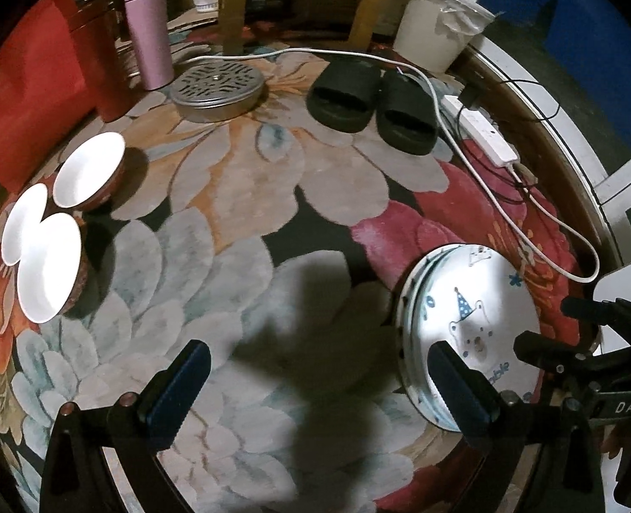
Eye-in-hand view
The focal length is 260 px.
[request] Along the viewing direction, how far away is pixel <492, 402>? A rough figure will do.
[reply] Around 6 cm
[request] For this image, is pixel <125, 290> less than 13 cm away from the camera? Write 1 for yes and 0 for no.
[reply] 0
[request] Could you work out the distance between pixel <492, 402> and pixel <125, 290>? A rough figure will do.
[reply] Around 29 cm
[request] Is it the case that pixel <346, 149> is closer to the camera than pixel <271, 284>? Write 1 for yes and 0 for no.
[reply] 0
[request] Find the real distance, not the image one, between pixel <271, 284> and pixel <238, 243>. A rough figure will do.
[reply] Around 5 cm
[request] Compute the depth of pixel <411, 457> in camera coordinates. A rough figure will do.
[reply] Around 19 cm
